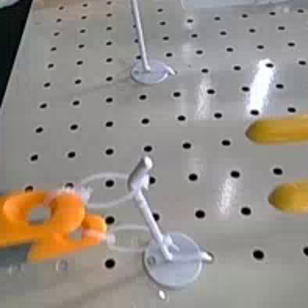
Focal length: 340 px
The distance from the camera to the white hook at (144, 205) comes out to 142 mm.
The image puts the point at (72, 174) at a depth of 243 mm.
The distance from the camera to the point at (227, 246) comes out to 208 mm.
